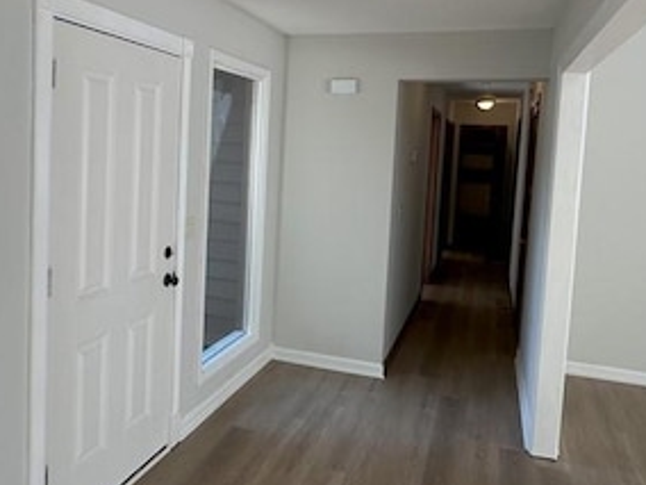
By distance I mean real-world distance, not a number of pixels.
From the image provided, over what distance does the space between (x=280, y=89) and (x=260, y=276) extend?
1.31 meters

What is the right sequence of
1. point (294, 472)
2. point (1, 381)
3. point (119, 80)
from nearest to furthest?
point (1, 381), point (119, 80), point (294, 472)

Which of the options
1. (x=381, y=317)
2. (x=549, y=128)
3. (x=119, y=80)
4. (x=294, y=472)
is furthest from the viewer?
(x=381, y=317)

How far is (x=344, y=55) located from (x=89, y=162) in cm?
226

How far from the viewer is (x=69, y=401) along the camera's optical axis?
234cm

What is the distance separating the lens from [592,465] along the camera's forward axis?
3.32 meters

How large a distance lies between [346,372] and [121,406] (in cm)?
196

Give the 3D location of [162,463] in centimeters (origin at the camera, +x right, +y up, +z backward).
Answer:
(-81, -107, -299)

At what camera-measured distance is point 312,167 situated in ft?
13.9

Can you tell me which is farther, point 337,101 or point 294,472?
point 337,101

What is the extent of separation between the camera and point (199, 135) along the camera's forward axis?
10.1ft

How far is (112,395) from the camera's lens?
263cm

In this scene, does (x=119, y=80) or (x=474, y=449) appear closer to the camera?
(x=119, y=80)

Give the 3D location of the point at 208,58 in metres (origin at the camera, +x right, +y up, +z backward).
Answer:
(-0.62, 0.99, -3.06)

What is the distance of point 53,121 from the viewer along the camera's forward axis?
6.71 feet

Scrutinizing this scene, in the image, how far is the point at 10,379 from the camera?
78.1 inches

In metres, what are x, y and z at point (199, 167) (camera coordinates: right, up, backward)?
(-0.68, 0.42, -3.14)

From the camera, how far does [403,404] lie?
153 inches

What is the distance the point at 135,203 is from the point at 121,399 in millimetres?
882

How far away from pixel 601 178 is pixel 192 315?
10.3 feet

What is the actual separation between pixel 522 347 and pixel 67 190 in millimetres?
3294

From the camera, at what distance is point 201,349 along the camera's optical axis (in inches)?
135
